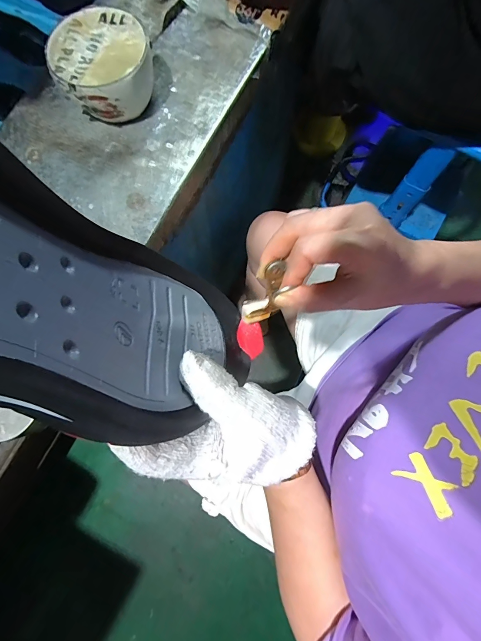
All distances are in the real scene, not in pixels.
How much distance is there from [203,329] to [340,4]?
542 mm

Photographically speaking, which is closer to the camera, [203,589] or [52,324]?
[52,324]

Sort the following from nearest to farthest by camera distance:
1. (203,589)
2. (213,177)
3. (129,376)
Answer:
(129,376), (213,177), (203,589)

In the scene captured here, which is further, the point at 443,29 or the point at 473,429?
the point at 443,29

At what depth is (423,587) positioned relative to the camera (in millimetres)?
167

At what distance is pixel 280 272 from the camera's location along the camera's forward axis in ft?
0.814

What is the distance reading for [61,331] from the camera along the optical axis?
13.5 cm

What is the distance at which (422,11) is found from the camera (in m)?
0.413

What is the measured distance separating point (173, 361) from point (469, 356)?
0.663ft

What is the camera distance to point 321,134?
1.117m

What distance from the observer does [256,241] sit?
1.996 feet

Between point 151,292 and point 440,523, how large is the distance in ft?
0.716

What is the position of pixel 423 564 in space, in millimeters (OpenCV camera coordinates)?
(99, 132, 173)

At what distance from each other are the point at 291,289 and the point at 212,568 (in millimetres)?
1002

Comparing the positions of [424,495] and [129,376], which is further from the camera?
[424,495]

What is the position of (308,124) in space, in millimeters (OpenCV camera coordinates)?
(226, -652, 1103)

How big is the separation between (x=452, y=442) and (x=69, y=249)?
24.6 centimetres

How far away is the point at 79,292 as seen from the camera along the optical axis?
6.08 inches

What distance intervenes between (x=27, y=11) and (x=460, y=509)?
80.8cm

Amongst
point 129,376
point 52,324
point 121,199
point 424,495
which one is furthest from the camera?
point 121,199

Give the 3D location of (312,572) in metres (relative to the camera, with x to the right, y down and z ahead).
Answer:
(0.057, 0.199, 0.254)

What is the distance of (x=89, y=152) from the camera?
39.8 centimetres

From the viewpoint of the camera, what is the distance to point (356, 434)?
0.846 feet
